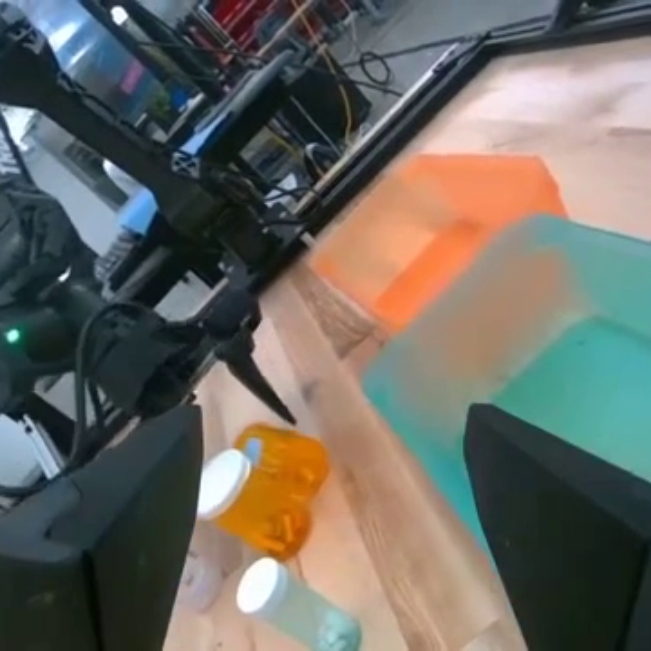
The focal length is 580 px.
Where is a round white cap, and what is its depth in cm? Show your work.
Location: (263, 586)
Opposite edges: (249, 614), (276, 560)
Span in the image = sqrt((276 - 249)**2 + (614 - 560)**2) = 60 px
Physical span ~ 2.6 cm
Distance from the camera = focal length * physical span / span in the image = 580 * 2.6 / 60 = 25.1 cm
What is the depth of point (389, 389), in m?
0.31
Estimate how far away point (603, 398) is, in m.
0.27
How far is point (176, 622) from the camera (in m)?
0.40
